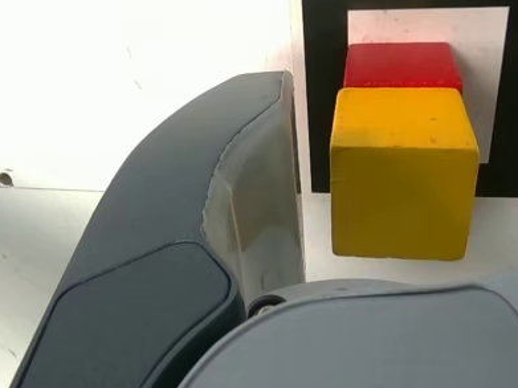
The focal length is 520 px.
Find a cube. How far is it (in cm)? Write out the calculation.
Position in the image: (374, 64)
Opposite edges: (346, 62), (457, 67)
Apparent size = sqrt((457 - 346)^2 + (67 - 62)^2) = 111 px
True size ≈ 4.0 cm
Depth = focal length * true size / apparent size = 520 * 4.0 / 111 = 18.7 cm
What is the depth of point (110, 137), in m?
0.25
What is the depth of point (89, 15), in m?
0.22
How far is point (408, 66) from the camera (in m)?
0.18
